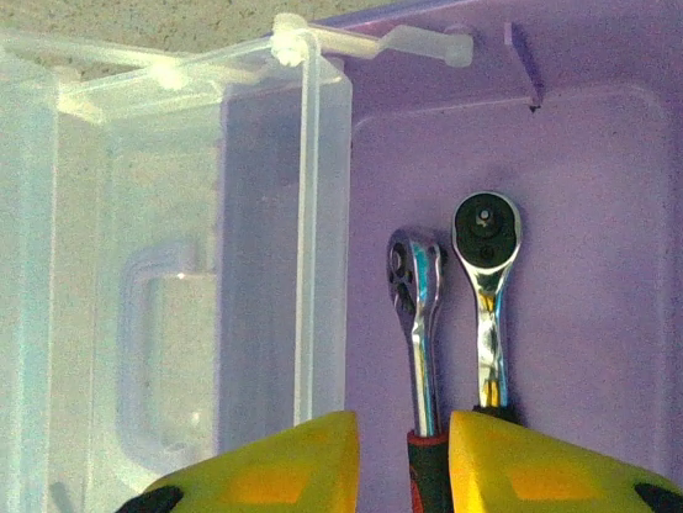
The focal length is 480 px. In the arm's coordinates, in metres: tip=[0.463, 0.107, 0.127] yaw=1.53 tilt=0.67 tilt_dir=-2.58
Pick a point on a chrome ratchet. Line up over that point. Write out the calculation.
Chrome ratchet: at (486, 295)
Going straight down, the gripper lands at: (516, 361)
Error right in the image ≈ -0.007 m
Error up in the image ≈ 0.027 m
Image right, in the arm's axes = (cos(yaw), sin(yaw)) = (cos(1.53), sin(1.53)) = (0.041, 0.999)
Image up, in the arm's axes = (-sin(yaw), cos(yaw)) = (-0.999, 0.041)
Move = error right * image right + error up * image up = -0.007 * (0.041, 0.999) + 0.027 * (-0.999, 0.041) = (-0.027, -0.006) m
Goal = tip + move = (0.463, 0.107) + (-0.027, -0.006) = (0.436, 0.101) m
Distance to move = sqrt((-0.027)^2 + (-0.006)^2) = 0.028 m
Lined up already (within 0.02 m)? 0.028 >= 0.02, so no
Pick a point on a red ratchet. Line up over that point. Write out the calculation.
Red ratchet: at (416, 289)
Going straight down, the gripper lands at: (516, 361)
Error right in the image ≈ -0.033 m
Error up in the image ≈ 0.029 m
Image right, in the arm's axes = (cos(yaw), sin(yaw)) = (cos(1.53), sin(1.53)) = (0.041, 0.999)
Image up, in the arm's axes = (-sin(yaw), cos(yaw)) = (-0.999, 0.041)
Move = error right * image right + error up * image up = -0.033 * (0.041, 0.999) + 0.029 * (-0.999, 0.041) = (-0.030, -0.032) m
Goal = tip + move = (0.463, 0.107) + (-0.030, -0.032) = (0.433, 0.075) m
Distance to move = sqrt((-0.030)^2 + (-0.032)^2) = 0.044 m
Lined up already (within 0.02 m)? 0.044 >= 0.02, so no
